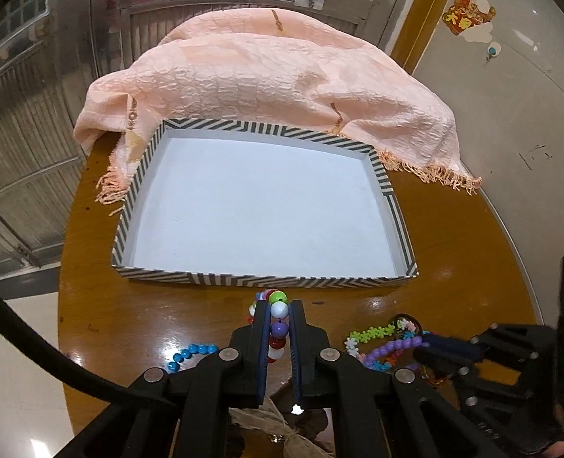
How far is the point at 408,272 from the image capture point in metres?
0.268

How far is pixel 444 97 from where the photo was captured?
0.534 m

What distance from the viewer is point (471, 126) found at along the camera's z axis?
0.476 meters

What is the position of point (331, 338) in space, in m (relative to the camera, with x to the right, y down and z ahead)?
(0.052, 0.112, 0.228)

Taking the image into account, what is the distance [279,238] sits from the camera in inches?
10.89

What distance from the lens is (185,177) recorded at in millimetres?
293

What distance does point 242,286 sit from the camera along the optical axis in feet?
0.793

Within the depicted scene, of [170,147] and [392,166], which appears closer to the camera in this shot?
[170,147]

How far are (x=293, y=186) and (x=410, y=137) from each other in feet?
0.924

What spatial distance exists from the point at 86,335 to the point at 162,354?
0.302 ft

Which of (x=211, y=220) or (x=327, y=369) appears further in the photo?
(x=211, y=220)

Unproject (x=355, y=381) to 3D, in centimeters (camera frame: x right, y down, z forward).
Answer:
(2.3, 4.6, 6.2)

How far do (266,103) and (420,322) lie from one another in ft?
1.236

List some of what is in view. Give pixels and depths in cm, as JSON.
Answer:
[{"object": "striped tray", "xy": [264, 278], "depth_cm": 21.4}]

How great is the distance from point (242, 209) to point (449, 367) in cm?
26.7

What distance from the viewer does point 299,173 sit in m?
0.339

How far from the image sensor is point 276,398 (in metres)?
0.175

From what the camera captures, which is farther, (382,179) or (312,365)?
(382,179)
